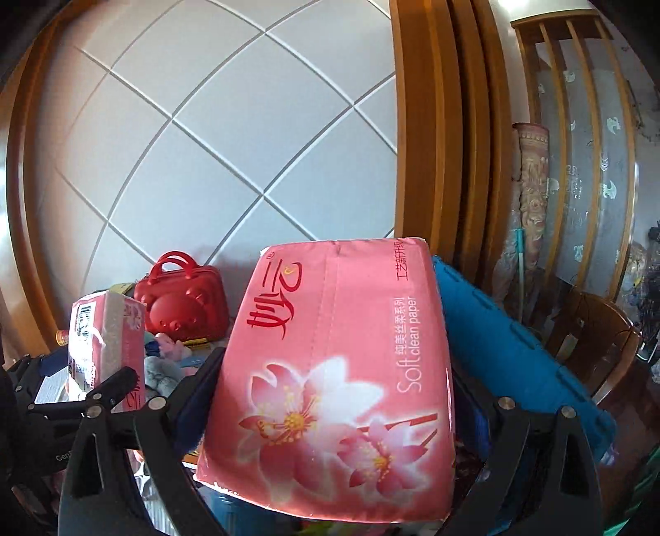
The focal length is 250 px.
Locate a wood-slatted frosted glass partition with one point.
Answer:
(586, 157)

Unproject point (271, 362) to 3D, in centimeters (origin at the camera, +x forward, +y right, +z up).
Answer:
(8.9, -2.2, -3.1)

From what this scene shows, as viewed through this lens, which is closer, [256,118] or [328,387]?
[328,387]

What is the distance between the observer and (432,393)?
0.074 meters

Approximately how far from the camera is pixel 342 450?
0.067m

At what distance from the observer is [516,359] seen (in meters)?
0.296

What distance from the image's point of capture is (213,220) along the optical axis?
2.444 ft

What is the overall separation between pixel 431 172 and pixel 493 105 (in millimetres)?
426

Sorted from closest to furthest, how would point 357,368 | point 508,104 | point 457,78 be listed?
1. point 357,368
2. point 457,78
3. point 508,104

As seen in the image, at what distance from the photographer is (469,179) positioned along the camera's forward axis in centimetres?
74.5

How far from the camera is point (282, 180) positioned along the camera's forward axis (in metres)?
0.750

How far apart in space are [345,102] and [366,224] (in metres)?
0.435

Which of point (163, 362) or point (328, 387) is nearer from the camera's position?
point (328, 387)

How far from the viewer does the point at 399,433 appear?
6.8 cm

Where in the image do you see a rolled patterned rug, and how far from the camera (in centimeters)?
[532, 198], 81.9 centimeters

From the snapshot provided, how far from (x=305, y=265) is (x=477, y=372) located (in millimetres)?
430

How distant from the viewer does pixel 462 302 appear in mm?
457

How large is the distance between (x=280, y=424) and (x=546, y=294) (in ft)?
4.949

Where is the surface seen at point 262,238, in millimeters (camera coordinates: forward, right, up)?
(807, -222, 134)
